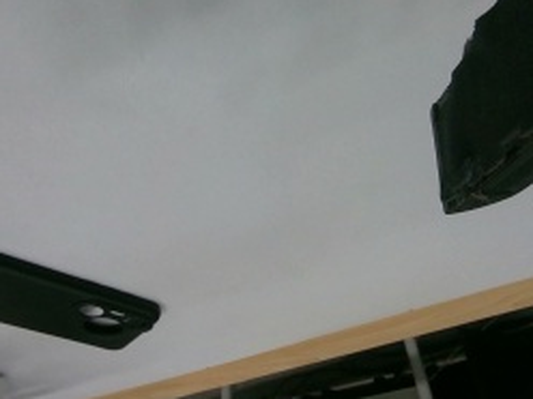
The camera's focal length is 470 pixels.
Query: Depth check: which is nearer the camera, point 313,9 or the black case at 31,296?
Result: Point 313,9 sits closer.
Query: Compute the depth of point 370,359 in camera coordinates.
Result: The depth is 201 centimeters.
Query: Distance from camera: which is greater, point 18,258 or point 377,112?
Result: Point 18,258, by depth.
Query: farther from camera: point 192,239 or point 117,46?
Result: Point 192,239 is farther.
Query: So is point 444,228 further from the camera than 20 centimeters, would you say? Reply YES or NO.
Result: YES
